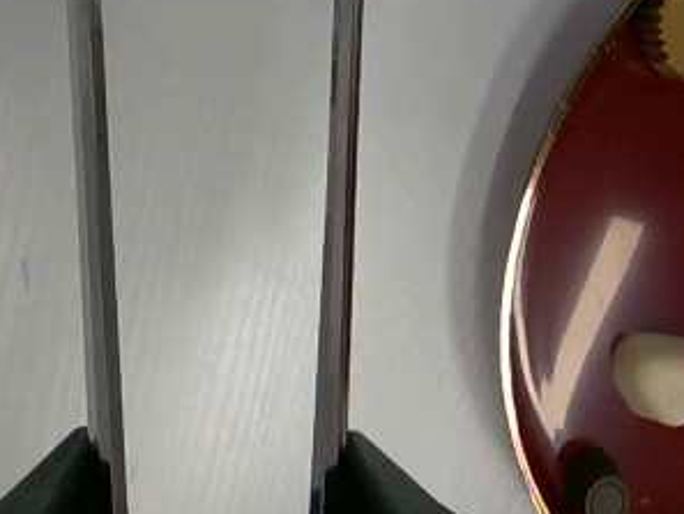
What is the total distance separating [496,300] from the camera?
0.32m

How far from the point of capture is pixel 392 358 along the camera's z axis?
1.036 feet

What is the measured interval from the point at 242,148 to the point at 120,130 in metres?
0.04

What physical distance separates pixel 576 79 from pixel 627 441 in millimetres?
132

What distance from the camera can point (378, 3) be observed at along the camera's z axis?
0.950ft

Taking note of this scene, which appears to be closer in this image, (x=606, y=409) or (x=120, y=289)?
(x=120, y=289)

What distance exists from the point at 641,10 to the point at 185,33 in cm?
13.6

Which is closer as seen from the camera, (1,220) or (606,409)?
(1,220)

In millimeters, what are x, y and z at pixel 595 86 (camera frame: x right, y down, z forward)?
(76, -51, 292)

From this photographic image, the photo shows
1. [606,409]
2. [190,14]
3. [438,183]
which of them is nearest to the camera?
[190,14]

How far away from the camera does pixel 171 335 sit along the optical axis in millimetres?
305

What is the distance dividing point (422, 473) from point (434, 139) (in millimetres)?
119

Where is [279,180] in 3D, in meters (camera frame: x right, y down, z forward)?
(-0.021, -0.024, 0.298)

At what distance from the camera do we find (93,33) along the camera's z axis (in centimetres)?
28.1

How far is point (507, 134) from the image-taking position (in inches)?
11.96

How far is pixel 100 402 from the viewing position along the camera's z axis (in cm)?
30.4

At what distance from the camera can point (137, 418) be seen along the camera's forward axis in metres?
0.31

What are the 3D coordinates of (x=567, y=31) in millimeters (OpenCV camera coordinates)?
(69, -69, 298)

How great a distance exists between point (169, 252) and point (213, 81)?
0.186 feet

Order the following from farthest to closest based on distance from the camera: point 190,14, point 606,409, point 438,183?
point 606,409, point 438,183, point 190,14

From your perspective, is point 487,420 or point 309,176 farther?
point 487,420

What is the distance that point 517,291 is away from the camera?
298 millimetres

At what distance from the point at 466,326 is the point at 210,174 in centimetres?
10.1
